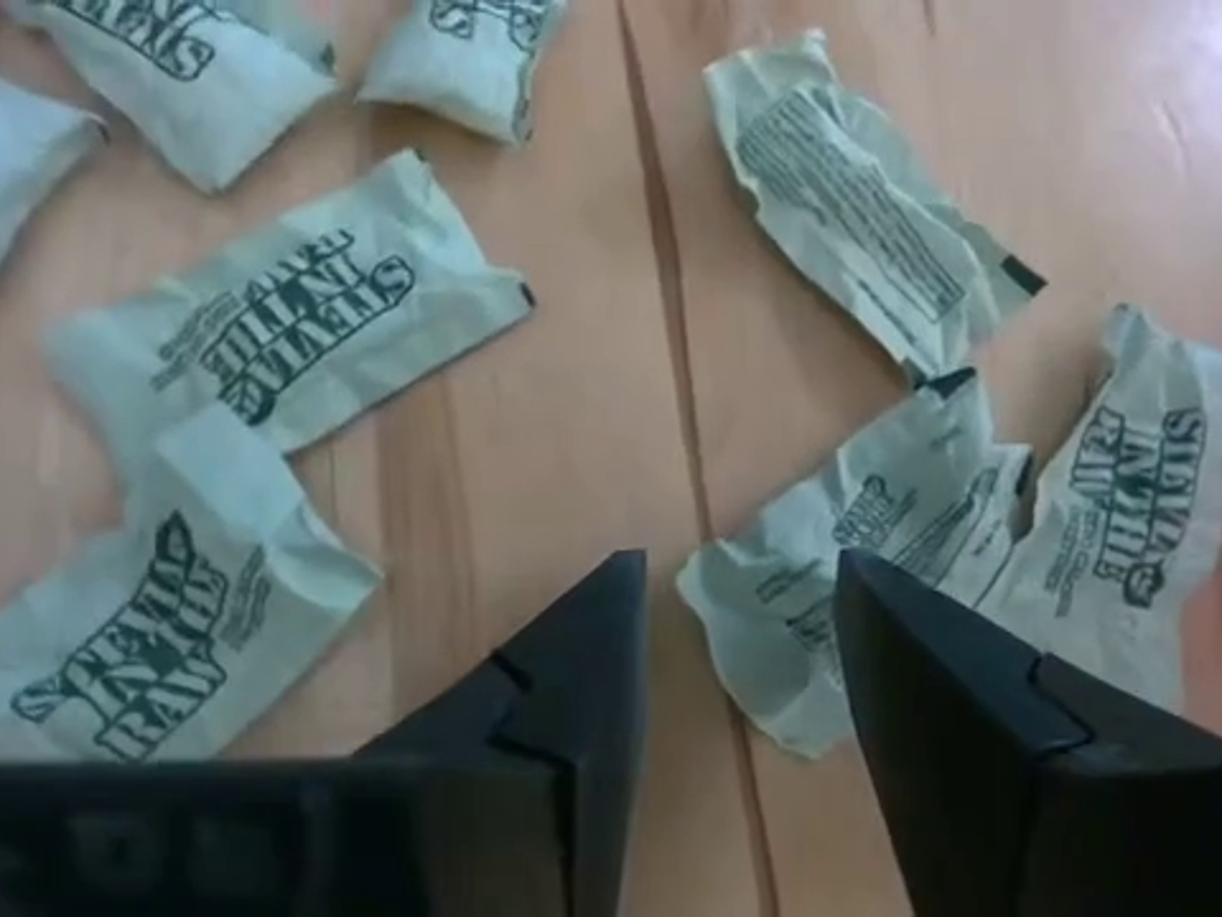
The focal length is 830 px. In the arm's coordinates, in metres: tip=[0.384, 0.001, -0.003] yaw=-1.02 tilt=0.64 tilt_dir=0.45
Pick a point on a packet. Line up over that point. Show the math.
Packet: at (859, 217)
Going straight down, the gripper lands at: (758, 599)
Error right in the picture ≈ 0.015 m
Error up in the picture ≈ 0.057 m
Picture right, in the arm's axes = (cos(yaw), sin(yaw)) = (cos(-1.02), sin(-1.02)) = (0.523, -0.852)
Picture up, in the arm's axes = (-sin(yaw), cos(yaw)) = (0.852, 0.523)
Move = error right × picture right + error up × picture up = 0.015 × (0.523, -0.852) + 0.057 × (0.852, 0.523) = (0.056, 0.017) m
Target = tip + move = (0.384, 0.001) + (0.056, 0.017) = (0.440, 0.018) m
Distance to move = √(0.056² + 0.017²) = 0.059 m
Lined up already (within 0.02 m)? 0.059 ≥ 0.02, so no
